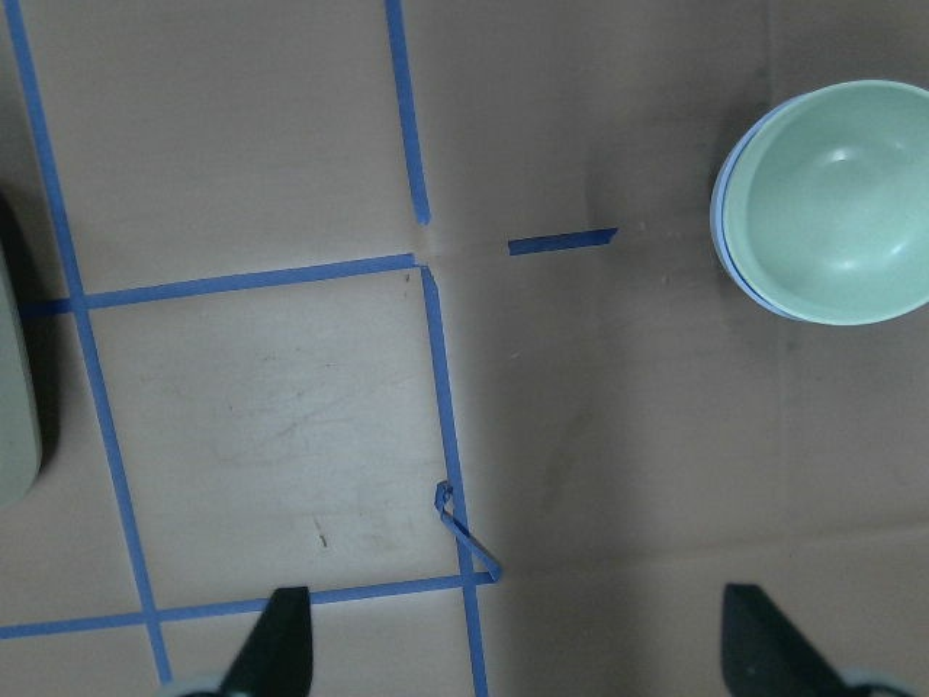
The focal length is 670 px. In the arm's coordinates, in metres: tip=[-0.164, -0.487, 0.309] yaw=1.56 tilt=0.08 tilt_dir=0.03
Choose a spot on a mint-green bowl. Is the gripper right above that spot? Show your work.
Mint-green bowl: pixel (828, 195)
Where the gripper would land: (484, 349)
Gap right in the image: about 0.224 m
Gap up in the image: about 0.103 m
Image right, in the arm's axes = (cos(yaw), sin(yaw)) = (cos(1.56), sin(1.56)) = (0.011, 1.000)
Image up, in the arm's axes = (-sin(yaw), cos(yaw)) = (-1.000, 0.011)
Move = gap right * image right + gap up * image up = 0.224 * (0.011, 1.000) + 0.103 * (-1.000, 0.011) = (-0.101, 0.225) m
New position = tip + move = (-0.164, -0.487) + (-0.101, 0.225) = (-0.265, -0.262) m
Length of the move = sqrt((-0.101)^2 + 0.225^2) = 0.247 m
Lined up (within 0.02 m)? 0.247 >= 0.02, so no
